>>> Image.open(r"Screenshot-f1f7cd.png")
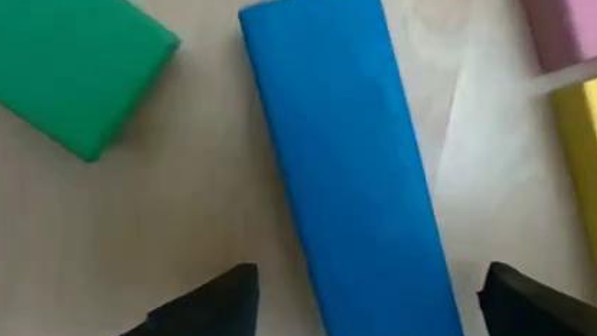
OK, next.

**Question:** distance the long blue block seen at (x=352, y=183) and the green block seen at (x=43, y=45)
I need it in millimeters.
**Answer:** 65 mm.

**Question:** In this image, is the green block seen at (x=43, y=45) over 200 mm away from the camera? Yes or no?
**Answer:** No.

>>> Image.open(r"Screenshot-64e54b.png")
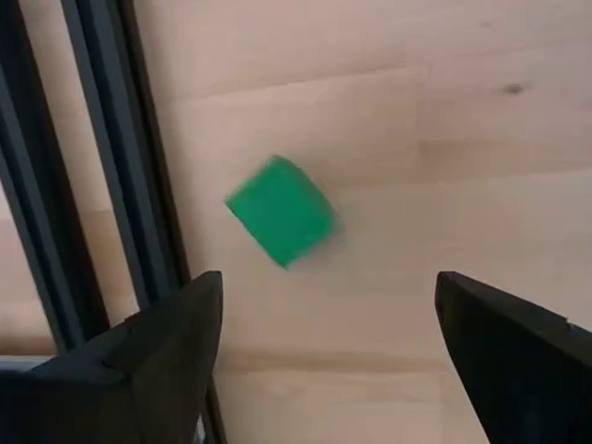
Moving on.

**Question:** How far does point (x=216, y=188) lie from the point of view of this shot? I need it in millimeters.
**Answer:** 187 mm.

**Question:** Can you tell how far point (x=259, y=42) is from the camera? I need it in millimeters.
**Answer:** 166 mm.

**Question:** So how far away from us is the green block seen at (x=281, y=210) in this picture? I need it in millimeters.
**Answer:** 165 mm.

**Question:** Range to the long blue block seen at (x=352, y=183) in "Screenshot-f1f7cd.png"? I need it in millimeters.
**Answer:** 96 mm.

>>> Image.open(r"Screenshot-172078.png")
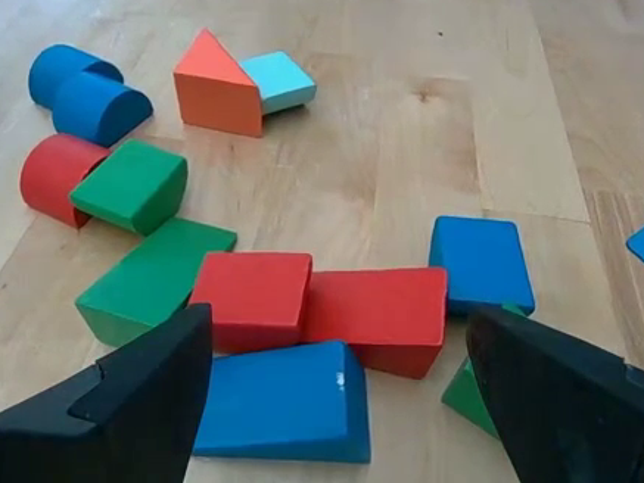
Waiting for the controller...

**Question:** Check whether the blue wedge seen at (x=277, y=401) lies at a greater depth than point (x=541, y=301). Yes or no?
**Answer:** No.

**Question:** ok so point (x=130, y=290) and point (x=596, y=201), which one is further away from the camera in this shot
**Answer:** Point (x=596, y=201).

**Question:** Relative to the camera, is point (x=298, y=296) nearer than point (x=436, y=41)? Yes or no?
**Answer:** Yes.

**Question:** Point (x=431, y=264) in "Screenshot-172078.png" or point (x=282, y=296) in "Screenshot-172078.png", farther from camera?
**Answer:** Point (x=431, y=264) in "Screenshot-172078.png".

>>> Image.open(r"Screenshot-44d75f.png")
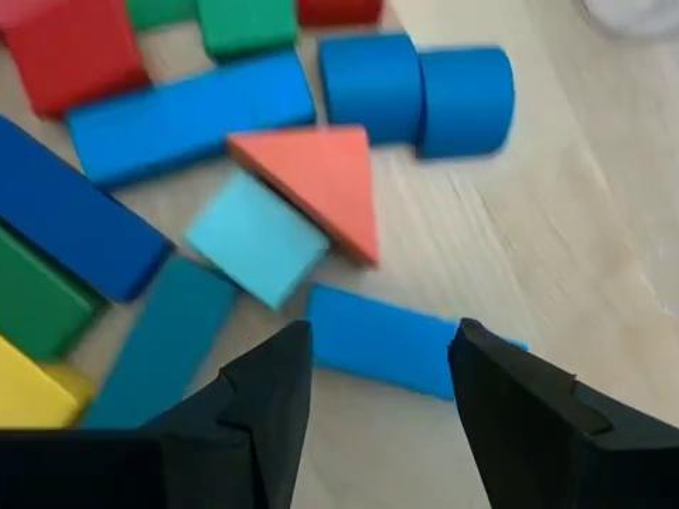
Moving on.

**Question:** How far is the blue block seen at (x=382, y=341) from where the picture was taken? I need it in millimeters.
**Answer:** 147 mm.

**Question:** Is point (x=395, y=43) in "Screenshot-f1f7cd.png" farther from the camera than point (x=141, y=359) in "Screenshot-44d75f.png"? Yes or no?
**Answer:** No.

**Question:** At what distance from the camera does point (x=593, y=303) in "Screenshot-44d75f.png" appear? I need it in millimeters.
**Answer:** 169 mm.

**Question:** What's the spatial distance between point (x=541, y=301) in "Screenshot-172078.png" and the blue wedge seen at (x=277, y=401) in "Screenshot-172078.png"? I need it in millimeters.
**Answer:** 111 mm.

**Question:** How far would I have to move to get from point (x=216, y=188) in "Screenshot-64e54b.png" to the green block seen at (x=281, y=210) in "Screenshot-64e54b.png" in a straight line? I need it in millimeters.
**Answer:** 40 mm.

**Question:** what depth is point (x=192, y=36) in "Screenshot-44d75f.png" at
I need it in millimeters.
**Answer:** 163 mm.

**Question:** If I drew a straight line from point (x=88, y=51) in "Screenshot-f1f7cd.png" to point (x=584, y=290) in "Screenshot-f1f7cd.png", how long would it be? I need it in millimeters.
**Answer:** 128 mm.

